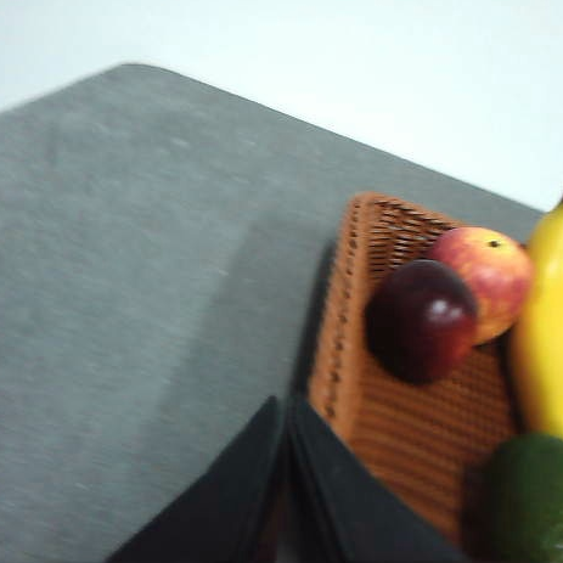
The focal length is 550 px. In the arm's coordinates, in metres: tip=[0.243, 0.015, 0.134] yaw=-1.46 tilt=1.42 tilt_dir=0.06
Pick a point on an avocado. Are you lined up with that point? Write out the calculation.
Avocado: pixel (551, 504)
Spot straight below the gripper: below the picture
Gap right in the picture ~ 0.126 m
Gap up in the picture ~ 0.051 m
Picture right, in the arm's axes = (cos(yaw), sin(yaw)) = (cos(-1.46), sin(-1.46)) = (0.111, -0.994)
Picture up, in the arm's axes = (-sin(yaw), cos(yaw)) = (0.994, 0.111)
Move = gap right * picture right + gap up * picture up = 0.126 * (0.111, -0.994) + 0.051 * (0.994, 0.111) = (0.065, -0.120) m
New position = tip + move = (0.243, 0.015) + (0.065, -0.120) = (0.308, -0.105) m
Length of the move = sqrt(0.065**2 + (-0.120)**2) = 0.136 m
Lined up (within 0.02 m)? 0.136 >= 0.02, so no
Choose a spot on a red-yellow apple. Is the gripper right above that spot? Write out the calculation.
Red-yellow apple: pixel (487, 271)
Spot straight below the gripper: below the picture
Gap right in the picture ~ 0.138 m
Gap up in the picture ~ 0.202 m
Picture right, in the arm's axes = (cos(yaw), sin(yaw)) = (cos(-1.46), sin(-1.46)) = (0.111, -0.994)
Picture up, in the arm's axes = (-sin(yaw), cos(yaw)) = (0.994, 0.111)
Move = gap right * picture right + gap up * picture up = 0.138 * (0.111, -0.994) + 0.202 * (0.994, 0.111) = (0.216, -0.115) m
New position = tip + move = (0.243, 0.015) + (0.216, -0.115) = (0.459, -0.100) m
Length of the move = sqrt(0.216**2 + (-0.115)**2) = 0.245 m
Lined up (within 0.02 m)? 0.245 >= 0.02, so no
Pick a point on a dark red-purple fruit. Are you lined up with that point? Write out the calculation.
Dark red-purple fruit: pixel (424, 317)
Spot straight below the gripper: below the picture
Gap right in the picture ~ 0.095 m
Gap up in the picture ~ 0.154 m
Picture right, in the arm's axes = (cos(yaw), sin(yaw)) = (cos(-1.46), sin(-1.46)) = (0.111, -0.994)
Picture up, in the arm's axes = (-sin(yaw), cos(yaw)) = (0.994, 0.111)
Move = gap right * picture right + gap up * picture up = 0.095 * (0.111, -0.994) + 0.154 * (0.994, 0.111) = (0.164, -0.077) m
New position = tip + move = (0.243, 0.015) + (0.164, -0.077) = (0.407, -0.062) m
Length of the move = sqrt(0.164**2 + (-0.077)**2) = 0.181 m
Lined up (within 0.02 m)? 0.181 >= 0.02, so no
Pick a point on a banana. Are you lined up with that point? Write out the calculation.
Banana: pixel (556, 338)
Spot straight below the gripper: below the picture
Gap right in the picture ~ 0.188 m
Gap up in the picture ~ 0.180 m
Picture right, in the arm's axes = (cos(yaw), sin(yaw)) = (cos(-1.46), sin(-1.46)) = (0.111, -0.994)
Picture up, in the arm's axes = (-sin(yaw), cos(yaw)) = (0.994, 0.111)
Move = gap right * picture right + gap up * picture up = 0.188 * (0.111, -0.994) + 0.180 * (0.994, 0.111) = (0.200, -0.167) m
New position = tip + move = (0.243, 0.015) + (0.200, -0.167) = (0.443, -0.152) m
Length of the move = sqrt(0.200**2 + (-0.167)**2) = 0.261 m
Lined up (within 0.02 m)? 0.261 >= 0.02, so no
